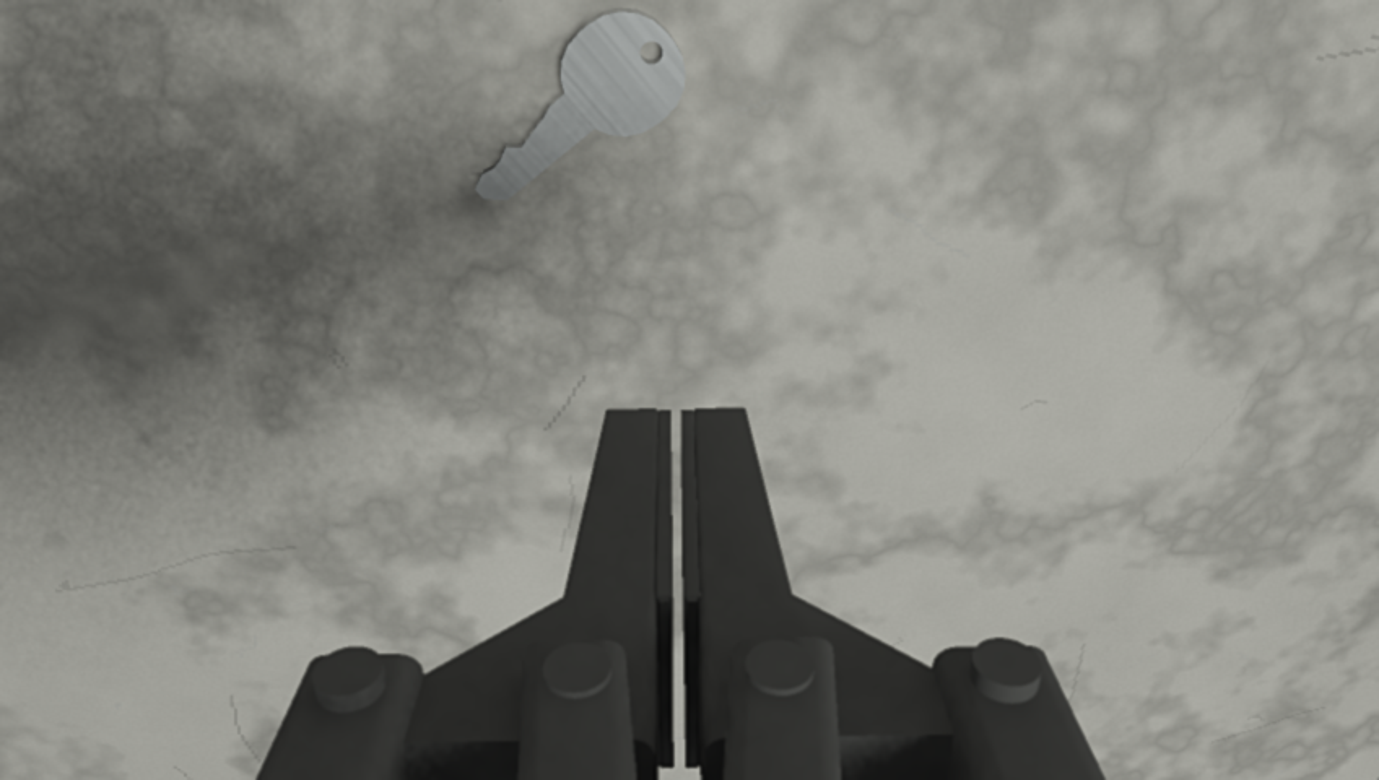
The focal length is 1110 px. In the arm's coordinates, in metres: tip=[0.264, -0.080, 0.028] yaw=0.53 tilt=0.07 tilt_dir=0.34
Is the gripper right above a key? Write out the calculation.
Key: at (595, 95)
Where the gripper would land: (631, 129)
Error right in the picture ≈ -0.006 m
Error up in the picture ≈ 0.007 m
Picture right, in the arm's axes = (cos(yaw), sin(yaw)) = (cos(0.53), sin(0.53)) = (0.863, 0.506)
Picture up, in the arm's axes = (-sin(yaw), cos(yaw)) = (-0.506, 0.863)
Move = error right × picture right + error up × picture up = -0.006 × (0.863, 0.506) + 0.007 × (-0.506, 0.863) = (-0.009, 0.003) m
Goal = tip + move = (0.264, -0.080) + (-0.009, 0.003) = (0.255, -0.077) m
Distance to move = √((-0.009)² + 0.003²) = 0.009 m
Lined up (within 0.02 m)? 0.009 < 0.02, so yes
